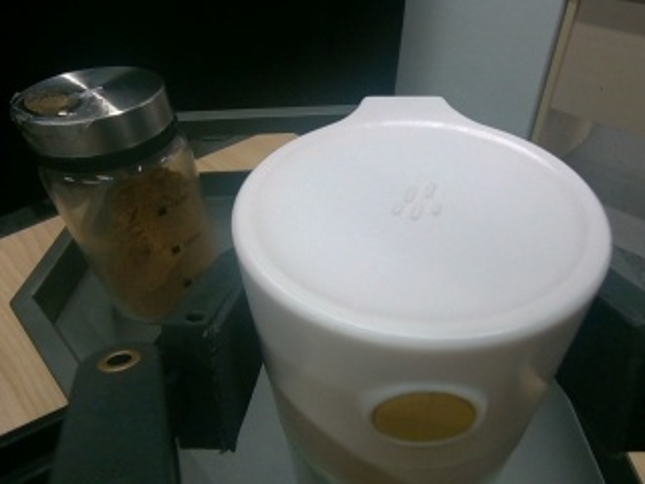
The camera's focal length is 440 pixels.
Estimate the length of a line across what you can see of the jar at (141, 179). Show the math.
True size: about 5.6 cm
Edges: (63, 217), (192, 156)
Apparent size = sqrt((192 - 63)^2 + (217 - 156)^2) = 143 px
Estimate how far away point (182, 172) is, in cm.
18.4
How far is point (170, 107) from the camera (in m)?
0.17
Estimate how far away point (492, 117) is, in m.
1.60
